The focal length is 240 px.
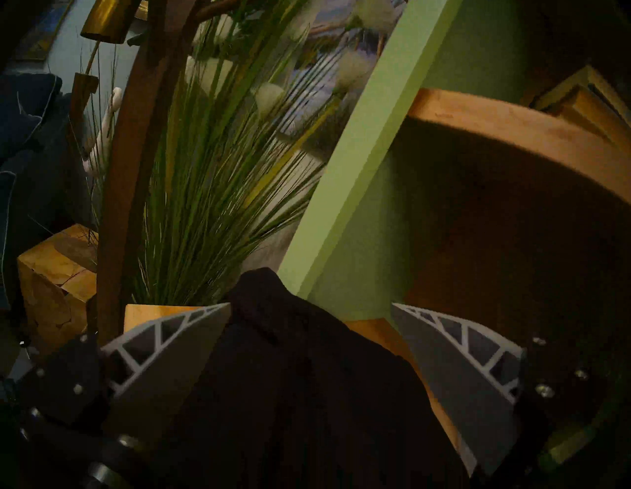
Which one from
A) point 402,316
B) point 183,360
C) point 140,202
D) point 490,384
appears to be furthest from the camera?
point 140,202

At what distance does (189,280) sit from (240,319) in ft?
2.068

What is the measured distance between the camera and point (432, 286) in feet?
1.452

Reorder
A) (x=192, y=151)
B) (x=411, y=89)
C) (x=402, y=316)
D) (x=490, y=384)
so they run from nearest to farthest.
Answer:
(x=490, y=384)
(x=402, y=316)
(x=411, y=89)
(x=192, y=151)

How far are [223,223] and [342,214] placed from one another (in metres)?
0.551

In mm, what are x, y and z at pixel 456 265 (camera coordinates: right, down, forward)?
(263, 41, 415)

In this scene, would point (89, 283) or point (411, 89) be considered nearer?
point (411, 89)

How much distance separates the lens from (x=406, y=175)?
298 millimetres

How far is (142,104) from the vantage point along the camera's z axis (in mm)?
326

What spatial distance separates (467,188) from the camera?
1.276 ft

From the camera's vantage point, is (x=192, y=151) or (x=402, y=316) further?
(x=192, y=151)

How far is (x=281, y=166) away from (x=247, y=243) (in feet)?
0.827

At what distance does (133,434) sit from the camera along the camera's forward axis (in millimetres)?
48

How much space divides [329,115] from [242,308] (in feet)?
1.791

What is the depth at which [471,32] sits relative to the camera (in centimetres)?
23.6

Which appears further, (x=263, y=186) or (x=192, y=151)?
(x=263, y=186)

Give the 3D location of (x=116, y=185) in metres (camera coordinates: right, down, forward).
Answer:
(-0.333, -0.097, 0.366)

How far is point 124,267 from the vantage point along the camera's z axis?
1.411 feet

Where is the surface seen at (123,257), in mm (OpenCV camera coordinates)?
(-360, 29, 420)

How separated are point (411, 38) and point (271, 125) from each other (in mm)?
501

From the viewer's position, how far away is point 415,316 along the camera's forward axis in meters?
0.089

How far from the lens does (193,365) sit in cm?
8.2

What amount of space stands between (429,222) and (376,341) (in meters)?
0.222
